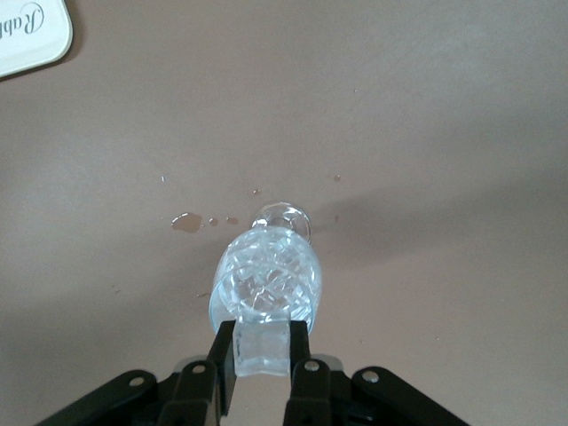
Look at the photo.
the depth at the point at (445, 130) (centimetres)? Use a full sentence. From the look of it, the point at (445, 130) is 36.4 centimetres from the camera.
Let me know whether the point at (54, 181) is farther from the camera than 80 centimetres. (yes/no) no
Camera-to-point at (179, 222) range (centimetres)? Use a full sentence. The point at (179, 222) has a depth from the camera of 39.9 centimetres.
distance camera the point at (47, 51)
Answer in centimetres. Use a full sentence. From the viewpoint of this photo, the point at (47, 51) is 36.5 centimetres away.
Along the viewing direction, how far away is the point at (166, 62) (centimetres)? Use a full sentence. The range from the camera to the point at (166, 62) is 36.4 centimetres.
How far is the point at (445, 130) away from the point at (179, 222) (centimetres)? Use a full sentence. From the point at (445, 130) to the point at (179, 222) it is 31.2 centimetres.
